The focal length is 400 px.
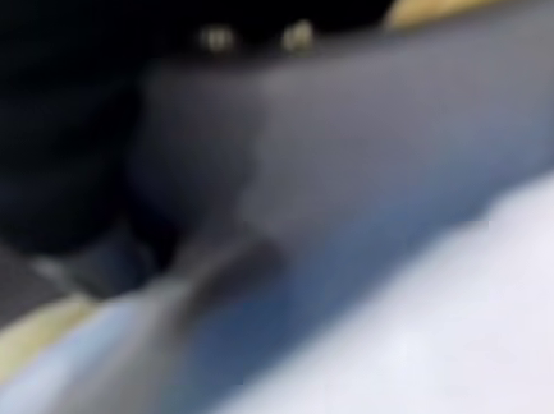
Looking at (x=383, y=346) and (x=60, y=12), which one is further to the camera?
(x=383, y=346)

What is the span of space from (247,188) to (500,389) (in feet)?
0.205

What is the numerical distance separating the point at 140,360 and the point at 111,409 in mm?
15

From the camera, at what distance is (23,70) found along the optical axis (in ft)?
0.195

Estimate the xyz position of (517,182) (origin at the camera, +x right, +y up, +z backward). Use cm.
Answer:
(4.9, 0.5, -9.2)

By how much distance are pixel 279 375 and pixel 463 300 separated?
0.129ft

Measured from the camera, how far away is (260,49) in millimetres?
108

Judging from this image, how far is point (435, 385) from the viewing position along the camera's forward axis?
7.2 centimetres

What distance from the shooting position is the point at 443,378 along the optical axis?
7.3 cm

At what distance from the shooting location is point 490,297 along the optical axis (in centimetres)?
7.9

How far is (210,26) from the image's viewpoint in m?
0.107

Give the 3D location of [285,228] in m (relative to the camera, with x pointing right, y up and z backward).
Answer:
(0.002, -0.006, -0.106)

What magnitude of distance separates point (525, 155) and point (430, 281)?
1.34 inches

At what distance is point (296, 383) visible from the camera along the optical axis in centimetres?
8.4

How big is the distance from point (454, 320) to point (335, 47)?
64 mm

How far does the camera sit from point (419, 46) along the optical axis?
94mm

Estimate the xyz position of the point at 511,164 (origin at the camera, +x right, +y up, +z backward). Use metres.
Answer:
(0.049, 0.009, -0.094)

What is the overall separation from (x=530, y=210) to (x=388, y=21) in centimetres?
5.4

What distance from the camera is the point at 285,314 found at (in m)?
0.099

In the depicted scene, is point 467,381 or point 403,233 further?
point 403,233

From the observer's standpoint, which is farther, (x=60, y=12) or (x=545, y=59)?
(x=545, y=59)
